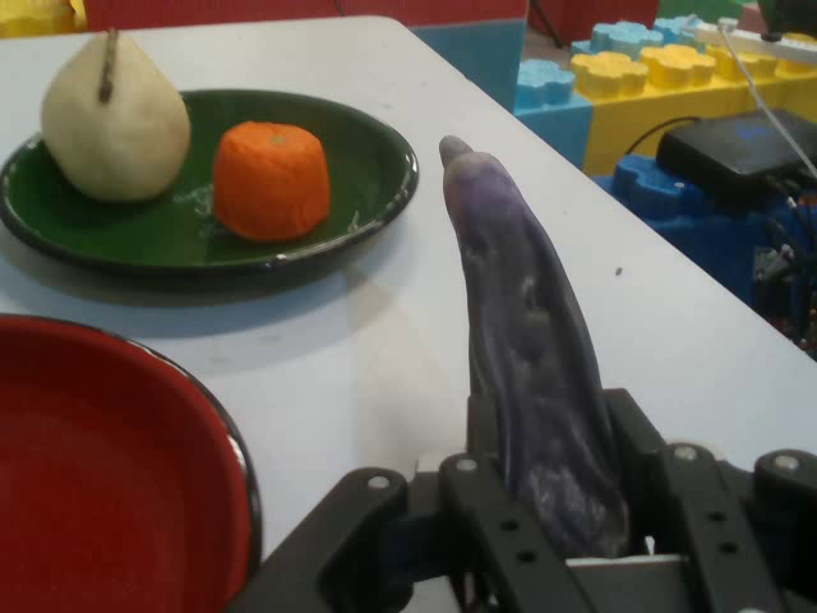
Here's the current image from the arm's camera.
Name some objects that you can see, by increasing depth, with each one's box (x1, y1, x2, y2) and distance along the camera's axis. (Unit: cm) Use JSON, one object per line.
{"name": "red bowl", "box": [0, 315, 260, 613], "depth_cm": 27.0}
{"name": "orange vegetable", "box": [214, 123, 331, 241], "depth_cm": 39.6}
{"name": "white pear", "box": [41, 34, 190, 202], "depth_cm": 40.1}
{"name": "green plate", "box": [0, 91, 419, 275], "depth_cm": 45.4}
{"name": "black electronic box", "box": [656, 110, 817, 199], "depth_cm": 95.3}
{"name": "blue toy block", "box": [596, 156, 807, 306], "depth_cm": 100.2}
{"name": "blue toy block", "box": [412, 19, 526, 110], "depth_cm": 113.7}
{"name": "blue toy block", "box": [514, 60, 592, 169], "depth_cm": 125.9}
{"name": "yellow toy block", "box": [572, 45, 746, 175], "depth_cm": 136.4}
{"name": "blue toy block", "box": [591, 22, 664, 60], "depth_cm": 144.5}
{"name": "white power strip", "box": [684, 19, 817, 64], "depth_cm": 145.4}
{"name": "blue toy block", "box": [654, 15, 705, 52], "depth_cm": 152.1}

